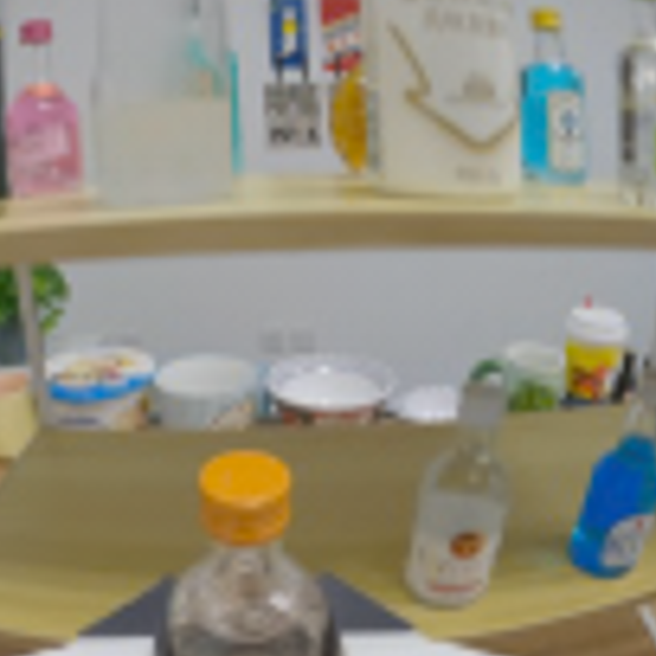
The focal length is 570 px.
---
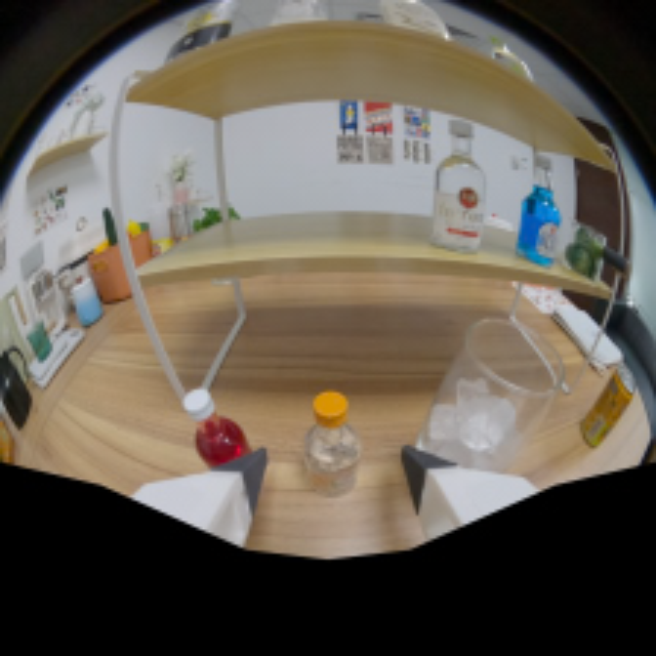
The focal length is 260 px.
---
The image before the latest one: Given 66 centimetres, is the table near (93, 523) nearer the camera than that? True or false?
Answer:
true
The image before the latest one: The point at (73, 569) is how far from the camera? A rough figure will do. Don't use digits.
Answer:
twenty-three centimetres
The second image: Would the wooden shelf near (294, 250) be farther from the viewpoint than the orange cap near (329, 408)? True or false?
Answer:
true
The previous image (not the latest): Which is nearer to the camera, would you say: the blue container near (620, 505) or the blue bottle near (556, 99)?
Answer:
the blue container
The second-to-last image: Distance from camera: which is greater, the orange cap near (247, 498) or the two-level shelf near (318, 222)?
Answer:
the two-level shelf
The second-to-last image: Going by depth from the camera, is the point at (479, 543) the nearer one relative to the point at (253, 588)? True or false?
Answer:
false
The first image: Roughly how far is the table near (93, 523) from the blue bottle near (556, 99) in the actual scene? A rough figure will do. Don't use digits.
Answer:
thirty-three centimetres
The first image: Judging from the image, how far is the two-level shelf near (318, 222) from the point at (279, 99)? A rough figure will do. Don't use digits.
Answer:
one hundred eighty-five centimetres
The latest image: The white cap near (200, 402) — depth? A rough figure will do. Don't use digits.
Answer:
thirteen centimetres
